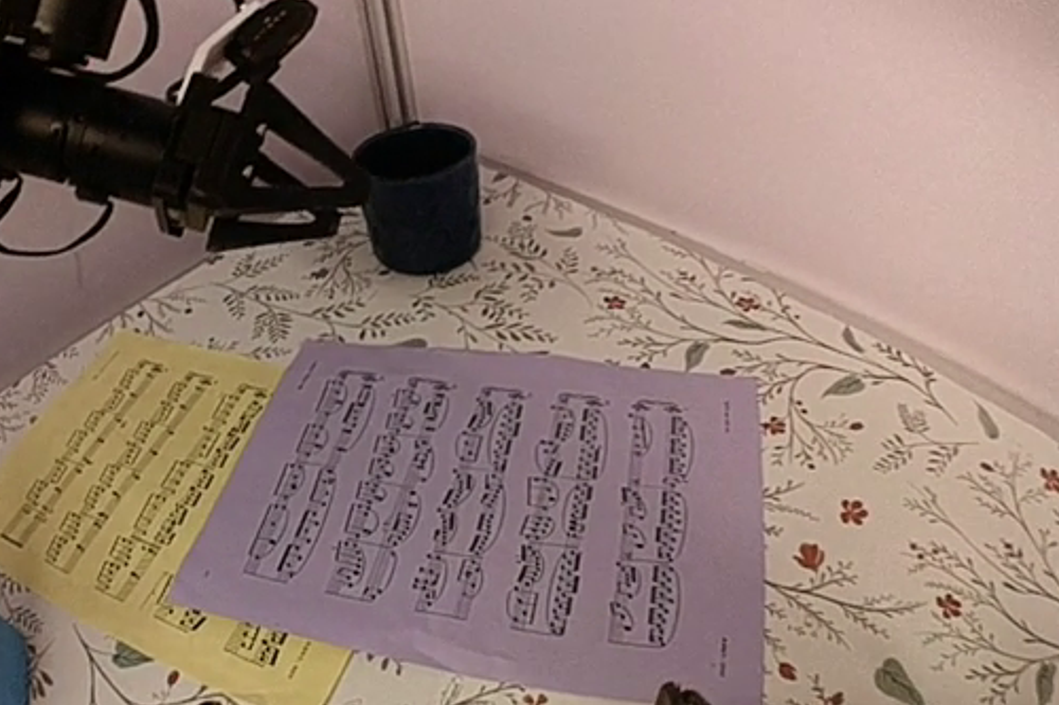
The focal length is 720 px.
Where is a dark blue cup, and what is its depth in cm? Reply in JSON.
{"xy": [422, 210], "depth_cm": 48.3}
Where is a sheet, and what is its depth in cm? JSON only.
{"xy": [530, 519], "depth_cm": 36.4}
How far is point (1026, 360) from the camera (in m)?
0.368
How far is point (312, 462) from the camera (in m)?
0.408
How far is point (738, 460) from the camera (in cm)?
37.1
